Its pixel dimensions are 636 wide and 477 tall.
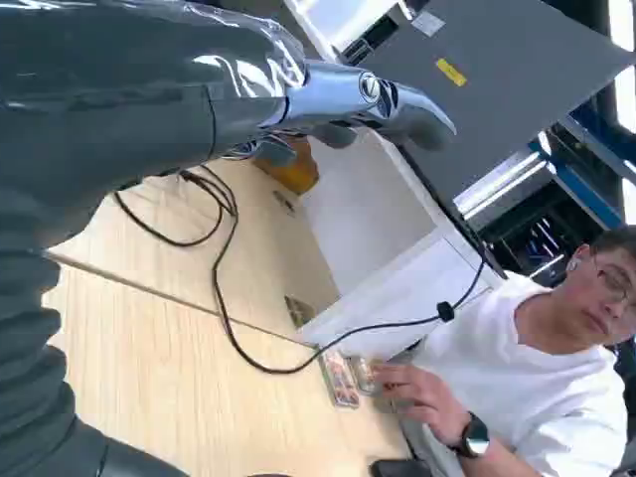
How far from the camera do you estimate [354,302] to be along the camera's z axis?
0.540 meters

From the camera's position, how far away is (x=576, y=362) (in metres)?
0.608

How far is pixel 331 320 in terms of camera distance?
1.808 ft

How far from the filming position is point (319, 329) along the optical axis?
55.8 cm

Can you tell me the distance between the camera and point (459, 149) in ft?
1.633

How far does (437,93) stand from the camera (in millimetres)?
562
